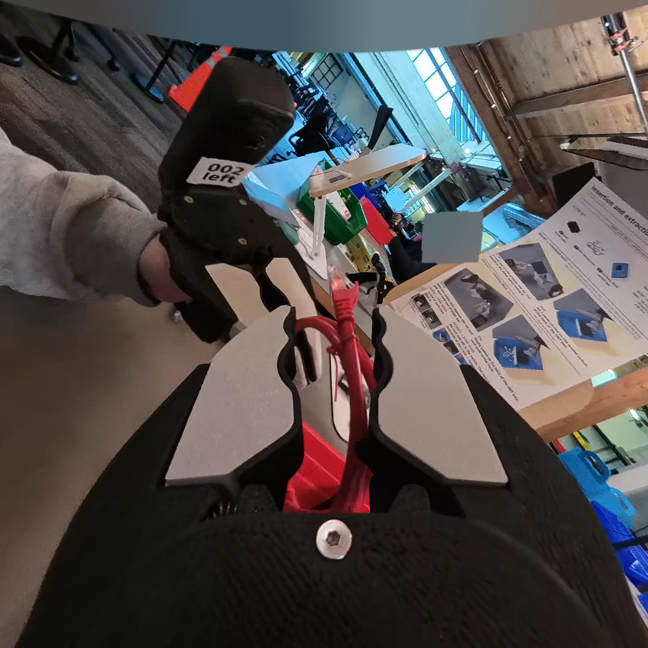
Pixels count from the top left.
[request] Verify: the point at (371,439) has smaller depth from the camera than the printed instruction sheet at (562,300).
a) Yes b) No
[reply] a) Yes
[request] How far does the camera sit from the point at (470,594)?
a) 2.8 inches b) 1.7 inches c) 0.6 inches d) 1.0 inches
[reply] b) 1.7 inches
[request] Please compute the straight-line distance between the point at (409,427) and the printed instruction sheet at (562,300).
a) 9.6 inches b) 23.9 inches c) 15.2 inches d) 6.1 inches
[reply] b) 23.9 inches
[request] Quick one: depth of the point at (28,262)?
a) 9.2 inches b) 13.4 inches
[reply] a) 9.2 inches
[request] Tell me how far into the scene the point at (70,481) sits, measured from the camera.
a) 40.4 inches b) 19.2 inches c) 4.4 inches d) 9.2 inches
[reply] d) 9.2 inches
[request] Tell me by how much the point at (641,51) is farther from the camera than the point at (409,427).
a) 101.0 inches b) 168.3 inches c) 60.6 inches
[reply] a) 101.0 inches
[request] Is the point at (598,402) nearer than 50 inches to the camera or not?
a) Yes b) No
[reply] b) No
